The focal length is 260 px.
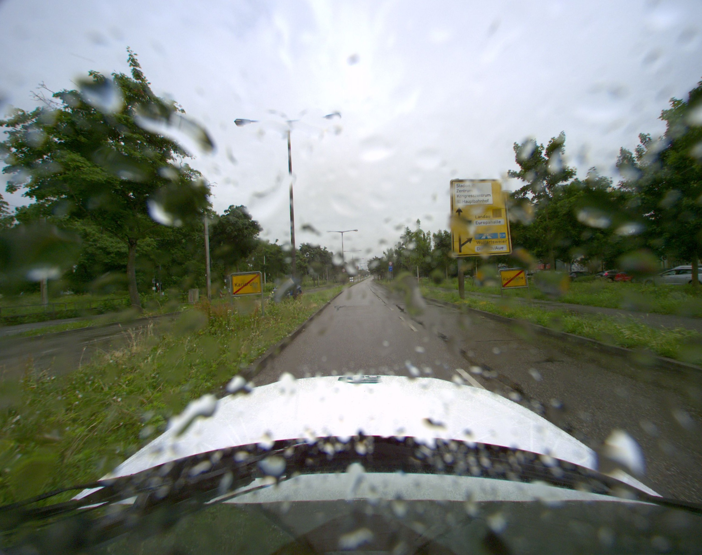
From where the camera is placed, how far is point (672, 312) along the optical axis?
324 inches

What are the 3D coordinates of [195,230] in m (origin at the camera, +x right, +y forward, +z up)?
(-26.02, 42.74, 7.28)

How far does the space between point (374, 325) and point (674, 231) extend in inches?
706

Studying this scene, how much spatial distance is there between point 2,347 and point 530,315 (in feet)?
55.6

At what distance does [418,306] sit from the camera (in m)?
13.8

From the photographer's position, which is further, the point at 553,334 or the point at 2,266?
the point at 2,266

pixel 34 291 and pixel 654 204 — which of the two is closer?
pixel 654 204

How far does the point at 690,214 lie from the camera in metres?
13.7

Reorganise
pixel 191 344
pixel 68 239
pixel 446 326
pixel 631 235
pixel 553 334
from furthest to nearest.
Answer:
pixel 68 239
pixel 631 235
pixel 446 326
pixel 553 334
pixel 191 344

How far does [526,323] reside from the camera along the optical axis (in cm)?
777

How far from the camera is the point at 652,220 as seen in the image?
50.2 feet

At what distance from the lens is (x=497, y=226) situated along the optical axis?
14247mm

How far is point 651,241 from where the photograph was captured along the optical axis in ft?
48.6

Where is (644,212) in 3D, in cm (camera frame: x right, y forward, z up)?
(1738, 1581, 376)

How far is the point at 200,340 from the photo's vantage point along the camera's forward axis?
555 cm

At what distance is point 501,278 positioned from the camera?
31.5 feet

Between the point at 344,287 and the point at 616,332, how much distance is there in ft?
114

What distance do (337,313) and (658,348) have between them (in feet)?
31.6

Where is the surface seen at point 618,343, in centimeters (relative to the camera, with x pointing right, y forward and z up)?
(513, 514, -130)

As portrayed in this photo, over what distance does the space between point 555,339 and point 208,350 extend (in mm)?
8050

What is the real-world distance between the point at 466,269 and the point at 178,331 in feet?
30.8

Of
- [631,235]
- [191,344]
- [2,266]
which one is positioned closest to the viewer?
[191,344]

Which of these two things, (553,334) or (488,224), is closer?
(553,334)
